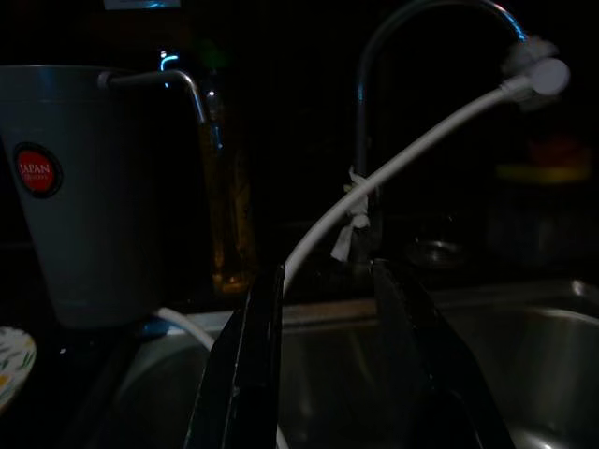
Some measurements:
Q1. From the camera's point of view, which is nearer: the spot at pixel [52, 252] or the spot at pixel [236, 227]?
A1. spot at pixel [52, 252]

Q2. How far is the spot at pixel [120, 279] from me, looking through this camera? Use cm.
A2. 35.1

Q3. Is the distance from the camera to the spot at pixel [119, 414] greater than the distance to the spot at pixel [504, 239]? Answer yes or no.
A3. No

Q4. The spot at pixel [504, 239] to the spot at pixel [118, 229], how far? Use cm.
A4. 44.6

Q5. What depth does the camera see the spot at pixel [118, 229] at? Use cm.
A5. 34.0

Q6. What's the depth of the spot at pixel [396, 28] in this frame? Use cm.
A6. 36.4

